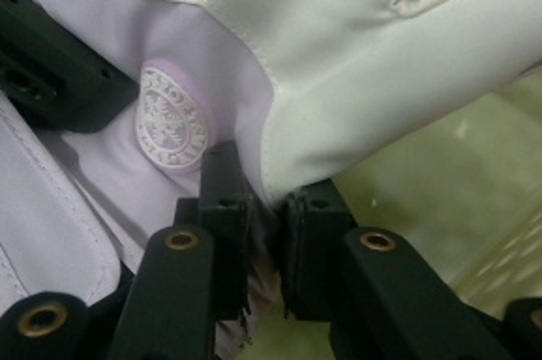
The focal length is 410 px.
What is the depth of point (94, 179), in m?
0.117
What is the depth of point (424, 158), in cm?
18.3
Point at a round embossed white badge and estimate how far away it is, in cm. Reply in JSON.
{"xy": [171, 120], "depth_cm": 10.7}
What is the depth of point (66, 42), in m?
0.088
